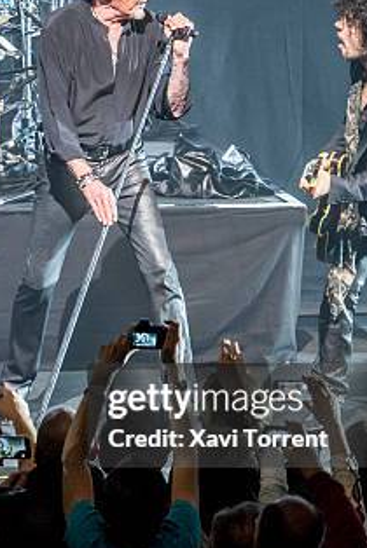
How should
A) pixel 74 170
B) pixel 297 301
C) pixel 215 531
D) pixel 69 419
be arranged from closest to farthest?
pixel 215 531
pixel 69 419
pixel 74 170
pixel 297 301

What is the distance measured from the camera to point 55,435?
360 inches

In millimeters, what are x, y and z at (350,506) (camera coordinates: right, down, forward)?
(345, 482, 7831)

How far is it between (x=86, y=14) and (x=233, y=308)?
2601 mm

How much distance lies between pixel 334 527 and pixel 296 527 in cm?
71

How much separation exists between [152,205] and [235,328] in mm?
2279

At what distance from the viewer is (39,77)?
15.1m

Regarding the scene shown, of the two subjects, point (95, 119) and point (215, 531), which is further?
point (95, 119)

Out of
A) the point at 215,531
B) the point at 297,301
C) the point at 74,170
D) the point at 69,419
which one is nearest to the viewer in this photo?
the point at 215,531

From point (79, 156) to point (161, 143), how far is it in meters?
4.38

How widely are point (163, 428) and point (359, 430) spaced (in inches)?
86.0

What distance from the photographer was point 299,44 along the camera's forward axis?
20.1m

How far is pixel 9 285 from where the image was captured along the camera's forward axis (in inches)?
673

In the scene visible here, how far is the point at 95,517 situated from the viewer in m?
7.86

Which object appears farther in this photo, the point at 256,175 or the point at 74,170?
the point at 256,175

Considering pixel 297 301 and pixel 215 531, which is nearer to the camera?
pixel 215 531

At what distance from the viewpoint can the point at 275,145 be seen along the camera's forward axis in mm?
20418

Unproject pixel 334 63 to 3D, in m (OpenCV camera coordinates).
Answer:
(0.81, -1.13, 20.29)

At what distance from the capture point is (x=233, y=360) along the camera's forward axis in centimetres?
988

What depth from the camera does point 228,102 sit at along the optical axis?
20181 mm

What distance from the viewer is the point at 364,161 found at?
52.3 feet

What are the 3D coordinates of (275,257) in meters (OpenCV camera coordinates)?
(0.42, -0.08, 17.39)

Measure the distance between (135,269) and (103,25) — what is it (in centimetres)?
246
